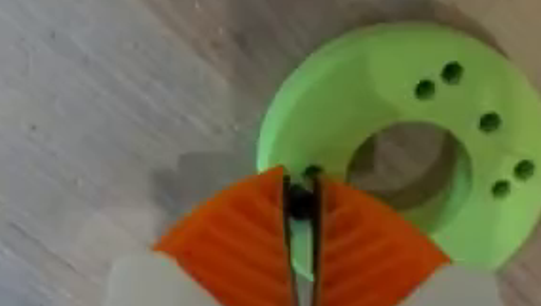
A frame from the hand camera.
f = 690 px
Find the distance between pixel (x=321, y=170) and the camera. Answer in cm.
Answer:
20.4 centimeters.
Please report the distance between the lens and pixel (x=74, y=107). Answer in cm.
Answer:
21.2 centimeters.
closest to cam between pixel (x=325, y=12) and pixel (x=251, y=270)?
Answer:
Pixel (x=251, y=270).
